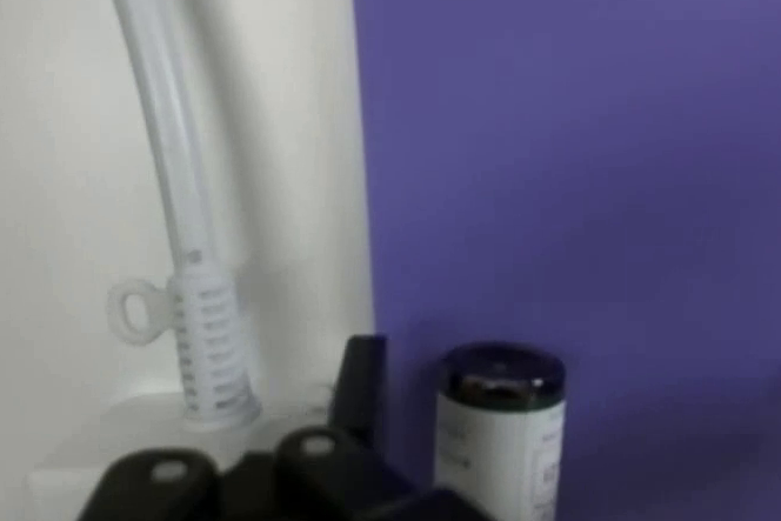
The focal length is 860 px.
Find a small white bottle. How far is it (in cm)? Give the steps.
Location: (499, 425)
Endpoints: (436, 445), (561, 452)
Apparent size = sqrt((561 - 436)^2 + (452 - 445)^2) = 125 px
Physical size: about 2.3 cm
Depth = focal length * physical size / apparent size = 860 * 2.3 / 125 = 15.8 cm
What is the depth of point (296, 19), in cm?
16.6
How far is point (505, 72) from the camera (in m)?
0.16
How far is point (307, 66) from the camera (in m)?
0.17
